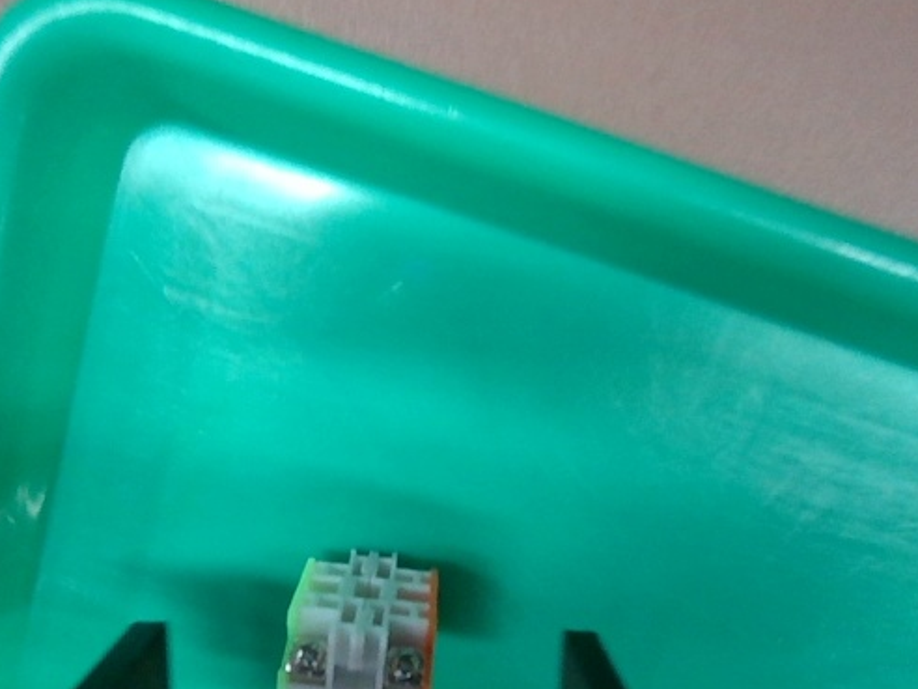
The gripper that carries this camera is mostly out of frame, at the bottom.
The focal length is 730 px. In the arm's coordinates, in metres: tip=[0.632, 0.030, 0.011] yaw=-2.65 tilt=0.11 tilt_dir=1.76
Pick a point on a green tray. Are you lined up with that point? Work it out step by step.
Green tray: pixel (286, 297)
Going straight down, the gripper lands at: (365, 677)
Error right in the image ≈ -0.016 m
Error up in the image ≈ 0.085 m
Image right, in the arm's axes = (cos(yaw), sin(yaw)) = (cos(-2.65), sin(-2.65)) = (-0.882, -0.472)
Image up, in the arm's axes = (-sin(yaw), cos(yaw)) = (0.472, -0.882)
Move = error right × image right + error up × image up = -0.016 × (-0.882, -0.472) + 0.085 × (0.472, -0.882) = (0.054, -0.067) m
New position = tip + move = (0.632, 0.030) + (0.054, -0.067) = (0.686, -0.037) m
Distance to move = √(0.054² + (-0.067)²) = 0.086 m
Lined up (within 0.02 m)? 0.086 ≥ 0.02, so no
